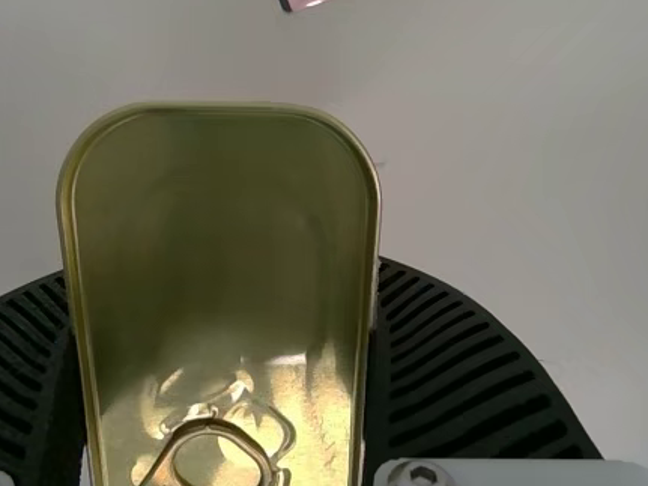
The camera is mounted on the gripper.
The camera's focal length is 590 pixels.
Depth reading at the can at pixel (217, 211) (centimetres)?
10.1
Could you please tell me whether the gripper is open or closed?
Open, around the tin.
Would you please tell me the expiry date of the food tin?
I'm afraid I can't tell its expiry date from this photo.
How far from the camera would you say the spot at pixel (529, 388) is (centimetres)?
9.3
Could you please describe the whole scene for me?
A gold-coloured metal tin with rounded corners and a ring on its lid sits between black, ribbed gripper fingers. Behind it is a plain, pale surface, with a small pinkish item with a dark edge partly visible at the top. Part of a light-coloured piece with a bolt shows at the lower right.
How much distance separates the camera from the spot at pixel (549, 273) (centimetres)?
27.8
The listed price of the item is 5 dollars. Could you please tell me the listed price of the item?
5 dollars.
